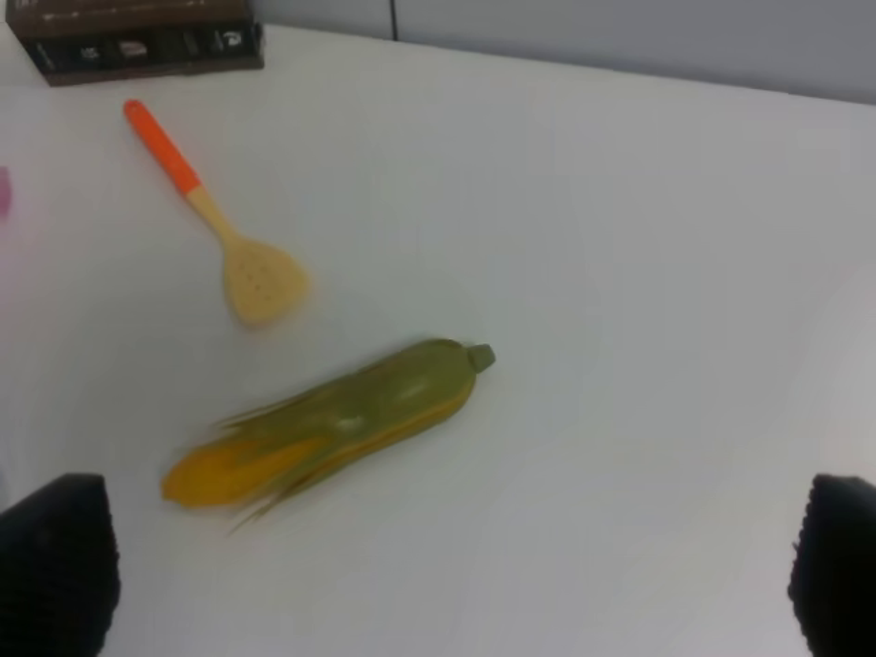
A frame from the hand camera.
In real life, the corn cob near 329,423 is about 198 millimeters long.
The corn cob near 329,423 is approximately 49 millimeters in width.
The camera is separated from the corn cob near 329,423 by 467 millimeters.
